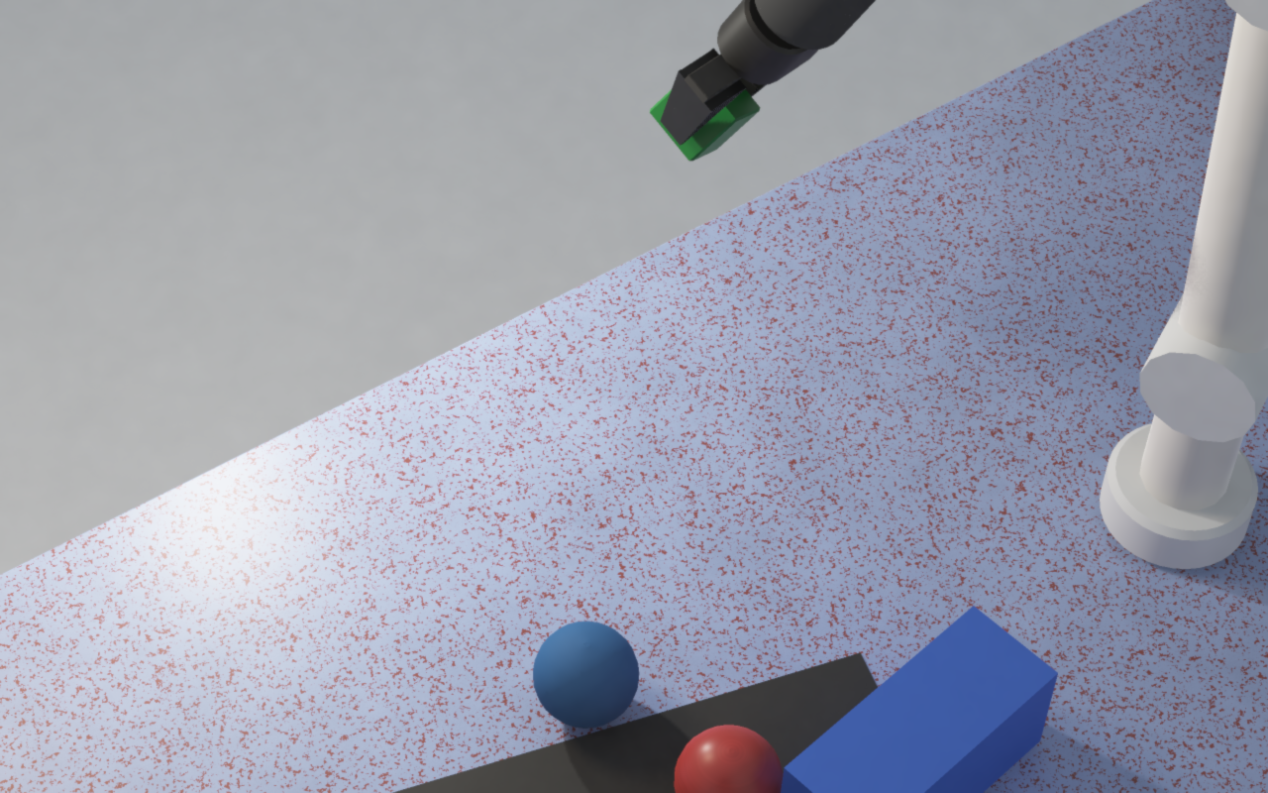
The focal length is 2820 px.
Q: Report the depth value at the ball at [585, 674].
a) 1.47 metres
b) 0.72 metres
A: a
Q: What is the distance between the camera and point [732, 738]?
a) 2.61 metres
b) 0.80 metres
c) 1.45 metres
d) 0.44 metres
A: c
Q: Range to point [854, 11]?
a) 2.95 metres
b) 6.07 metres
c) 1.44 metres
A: c
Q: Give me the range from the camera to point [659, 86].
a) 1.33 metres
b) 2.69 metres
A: b
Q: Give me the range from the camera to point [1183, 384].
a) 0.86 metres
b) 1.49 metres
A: b
